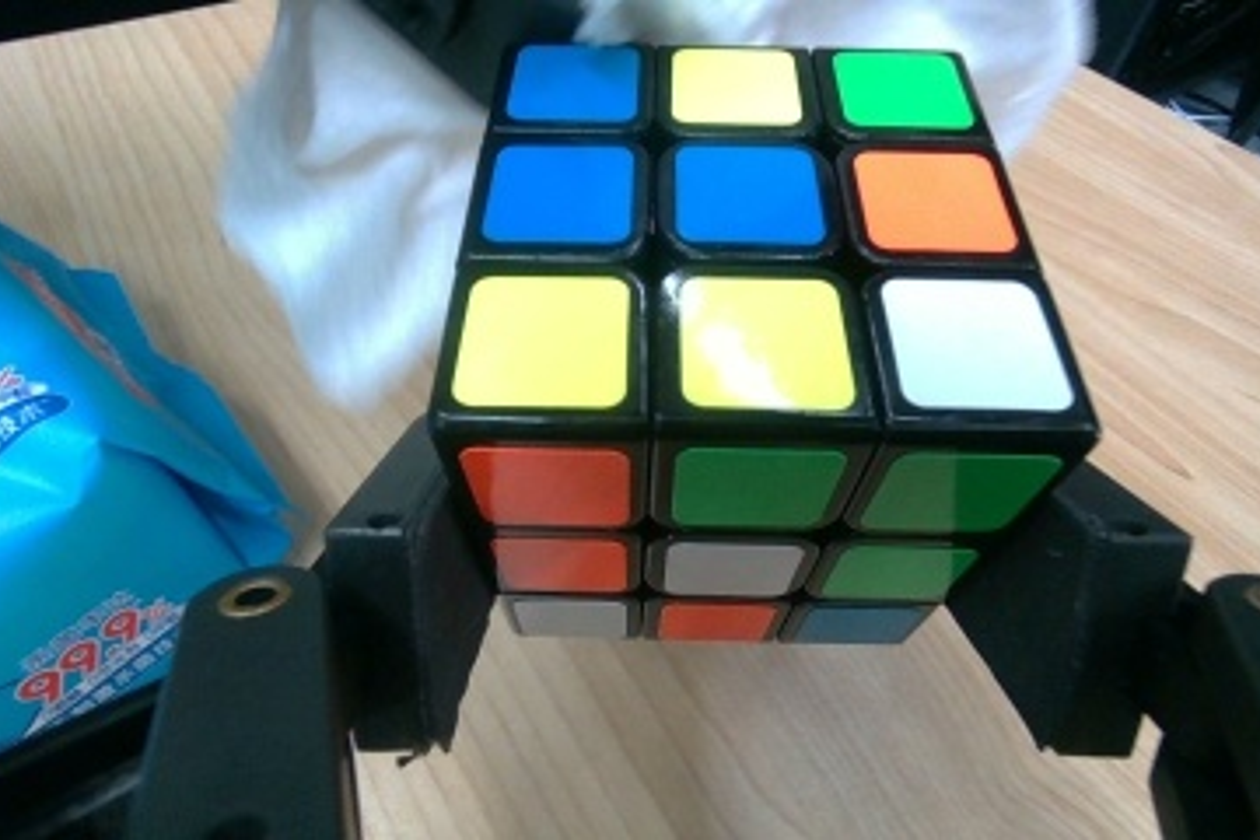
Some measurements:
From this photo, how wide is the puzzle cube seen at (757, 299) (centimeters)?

Around 4.9 cm across.

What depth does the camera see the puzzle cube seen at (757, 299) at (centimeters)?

6.1 cm from the camera.

